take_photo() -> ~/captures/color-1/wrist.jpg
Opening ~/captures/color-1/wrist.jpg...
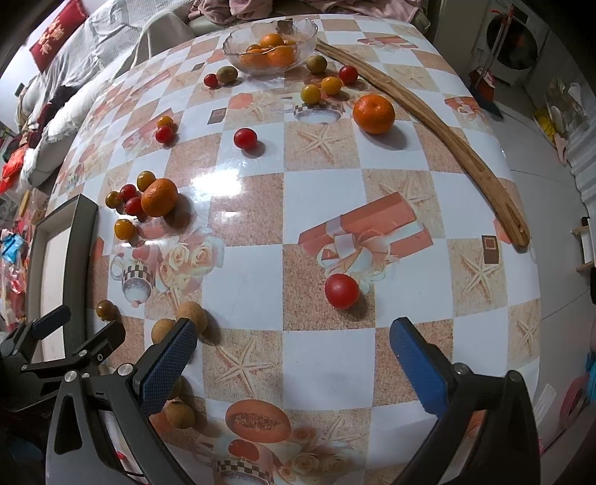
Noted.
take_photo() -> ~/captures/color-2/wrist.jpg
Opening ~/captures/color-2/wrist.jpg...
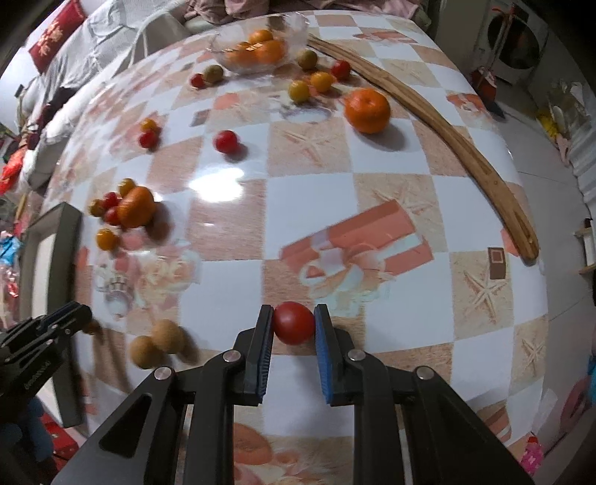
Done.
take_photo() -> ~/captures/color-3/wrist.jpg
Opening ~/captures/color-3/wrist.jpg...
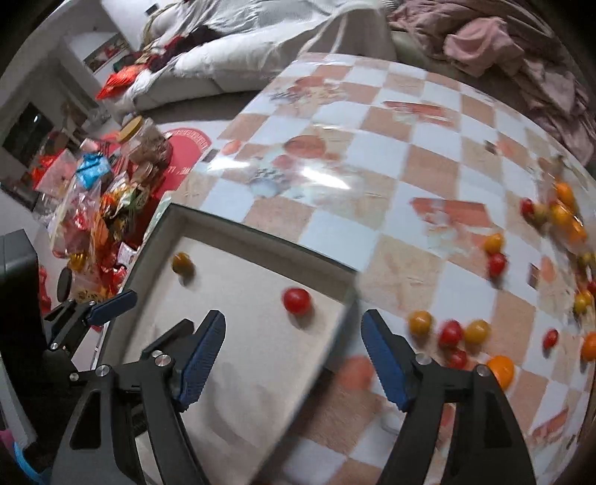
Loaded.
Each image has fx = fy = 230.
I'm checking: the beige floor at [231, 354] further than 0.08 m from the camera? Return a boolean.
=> True
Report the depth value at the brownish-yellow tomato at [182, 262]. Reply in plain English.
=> Its depth is about 0.214 m.
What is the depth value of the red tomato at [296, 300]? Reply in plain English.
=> Roughly 0.172 m from the viewpoint.
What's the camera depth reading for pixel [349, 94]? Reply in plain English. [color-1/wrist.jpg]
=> The camera is 0.201 m from pixel [349, 94].
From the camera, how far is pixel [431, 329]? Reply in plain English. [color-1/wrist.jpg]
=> Maybe 0.142 m.
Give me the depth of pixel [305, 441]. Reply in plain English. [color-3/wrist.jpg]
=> It's about 0.145 m away.
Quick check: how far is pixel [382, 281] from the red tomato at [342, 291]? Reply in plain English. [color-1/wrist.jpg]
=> Roughly 0.037 m in a straight line.
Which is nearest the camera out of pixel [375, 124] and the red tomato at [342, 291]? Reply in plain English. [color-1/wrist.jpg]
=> The red tomato at [342, 291] is closer to the camera.
